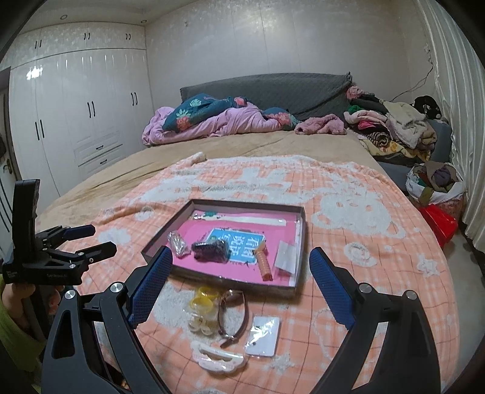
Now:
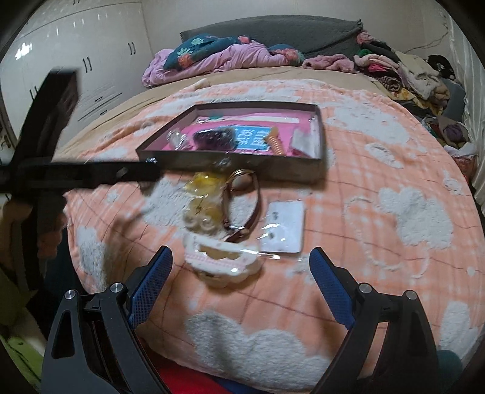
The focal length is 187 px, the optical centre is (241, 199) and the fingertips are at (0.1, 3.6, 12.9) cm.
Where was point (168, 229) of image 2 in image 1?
[176, 330]
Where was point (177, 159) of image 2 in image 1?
[179, 271]
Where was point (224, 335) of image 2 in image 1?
out of view
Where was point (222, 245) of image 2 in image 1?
[218, 352]
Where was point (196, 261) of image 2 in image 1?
[201, 361]
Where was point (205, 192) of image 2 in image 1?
[204, 310]
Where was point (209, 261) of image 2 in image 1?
[210, 361]
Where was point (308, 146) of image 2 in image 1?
[290, 262]
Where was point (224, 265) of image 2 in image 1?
[221, 364]
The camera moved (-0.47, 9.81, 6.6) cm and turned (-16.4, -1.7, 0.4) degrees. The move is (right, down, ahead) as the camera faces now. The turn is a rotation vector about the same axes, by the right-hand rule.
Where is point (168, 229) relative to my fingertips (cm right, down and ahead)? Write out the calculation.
Same point in image 1: (176, 330)
Lens distortion: too large to triangulate
Depth ≈ 21.3 cm
Right of the camera ≈ -8.9 cm
Down from the camera ≈ 3.7 cm
From the fingertips = (right, down, depth) − fingertips = (-8.9, 3.7, 21.3) − (0.1, 3.6, 12.9) = (-9.0, 0.1, 8.4) cm
Between the fingers? no
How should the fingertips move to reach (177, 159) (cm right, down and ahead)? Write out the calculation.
Same point in image 1: (179, 271)
Lens distortion: too large to triangulate
Depth ≈ 26.6 cm
Right of the camera ≈ -9.6 cm
Down from the camera ≈ -6.0 cm
From the fingertips = (right, down, depth) − fingertips = (-9.6, -6.0, 26.6) − (0.1, 3.6, 12.9) = (-9.7, -9.6, 13.7) cm
Between the fingers? no
